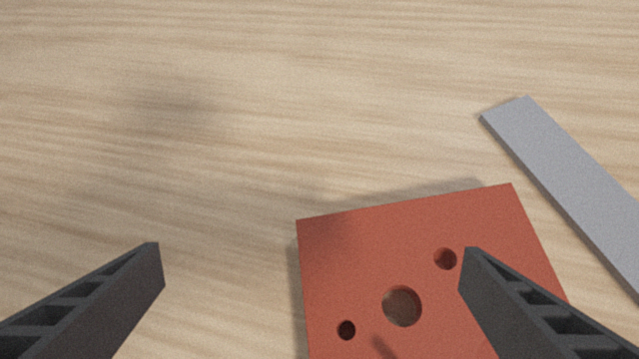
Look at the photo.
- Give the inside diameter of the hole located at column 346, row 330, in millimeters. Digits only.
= 8
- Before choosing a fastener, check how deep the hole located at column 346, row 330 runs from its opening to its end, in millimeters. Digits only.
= 12
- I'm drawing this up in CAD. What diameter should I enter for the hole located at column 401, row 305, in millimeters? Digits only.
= 17
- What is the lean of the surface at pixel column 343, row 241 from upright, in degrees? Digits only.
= 90
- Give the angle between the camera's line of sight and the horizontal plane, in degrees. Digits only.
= 62
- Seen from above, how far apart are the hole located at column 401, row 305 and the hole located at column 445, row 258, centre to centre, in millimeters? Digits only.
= 29
